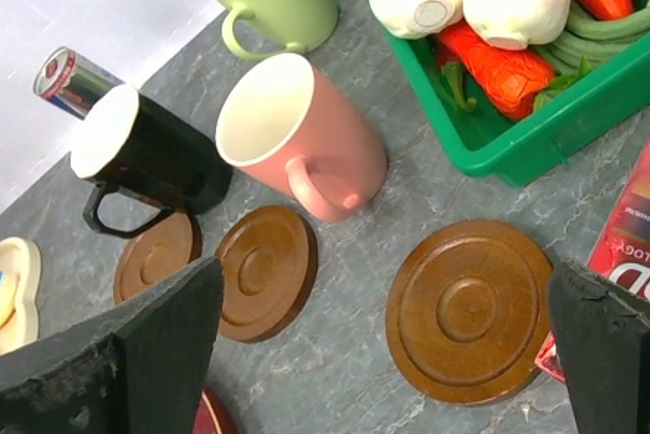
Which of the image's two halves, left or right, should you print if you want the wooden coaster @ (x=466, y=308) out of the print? left
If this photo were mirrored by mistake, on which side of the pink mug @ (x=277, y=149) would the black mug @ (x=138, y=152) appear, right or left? right
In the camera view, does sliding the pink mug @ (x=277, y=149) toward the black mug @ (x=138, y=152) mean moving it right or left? left
